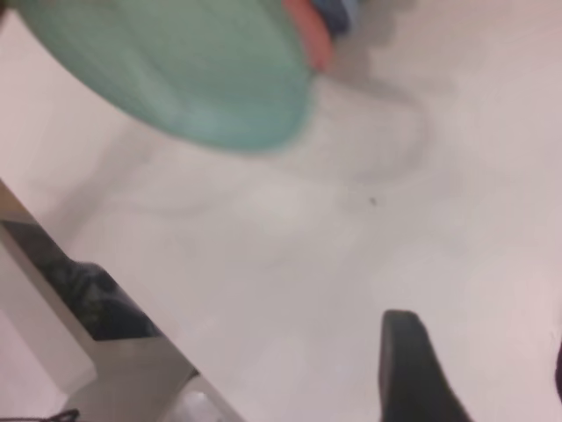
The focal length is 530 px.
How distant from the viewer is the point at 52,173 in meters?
0.726

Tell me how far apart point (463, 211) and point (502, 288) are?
0.067 meters

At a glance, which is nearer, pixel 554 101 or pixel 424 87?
pixel 554 101

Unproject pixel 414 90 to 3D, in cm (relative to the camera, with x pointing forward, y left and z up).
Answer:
(47.3, -12.2, 11.0)

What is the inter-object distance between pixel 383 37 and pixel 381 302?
9.60 inches

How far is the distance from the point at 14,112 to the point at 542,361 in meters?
0.753

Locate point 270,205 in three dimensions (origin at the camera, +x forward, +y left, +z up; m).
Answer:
(0.533, 0.005, 0.010)

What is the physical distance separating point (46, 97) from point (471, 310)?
636 millimetres

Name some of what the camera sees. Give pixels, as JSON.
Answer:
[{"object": "plate", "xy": [176, 71]}]

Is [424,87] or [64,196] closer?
[424,87]

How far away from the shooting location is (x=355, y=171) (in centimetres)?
49.0

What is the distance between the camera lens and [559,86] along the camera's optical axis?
1.354 ft

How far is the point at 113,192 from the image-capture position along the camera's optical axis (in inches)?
25.83

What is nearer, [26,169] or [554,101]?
[554,101]

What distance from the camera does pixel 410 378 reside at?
0.094 metres

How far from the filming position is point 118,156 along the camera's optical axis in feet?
2.172

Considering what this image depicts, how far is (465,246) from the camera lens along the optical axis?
430 millimetres

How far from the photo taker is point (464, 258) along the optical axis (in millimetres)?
429
